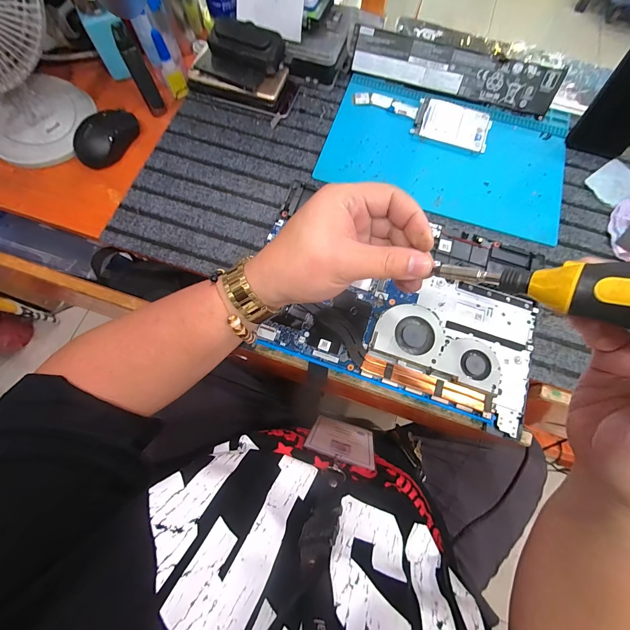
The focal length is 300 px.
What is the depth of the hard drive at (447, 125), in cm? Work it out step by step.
Edges: (417, 113), (487, 134)
Physical span ~ 11.1 cm
Span in the image = sqrt((487 - 417)**2 + (134 - 113)**2) = 73 px
Depth = focal length * physical span / span in the image = 300 * 11.1 / 73 = 45.6 cm
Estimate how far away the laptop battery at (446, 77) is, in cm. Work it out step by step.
Edges: (355, 37), (558, 90)
Physical span ~ 31.6 cm
Span in the image = sqrt((558 - 355)**2 + (90 - 37)**2) = 210 px
Depth = focal length * physical span / span in the image = 300 * 31.6 / 210 = 45.1 cm
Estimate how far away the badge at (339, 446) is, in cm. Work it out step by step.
Edges: (304, 443), (375, 466)
Physical span ~ 10.9 cm
Span in the image = sqrt((375 - 304)**2 + (466 - 443)**2) = 75 px
Depth = focal length * physical span / span in the image = 300 * 10.9 / 75 = 43.6 cm
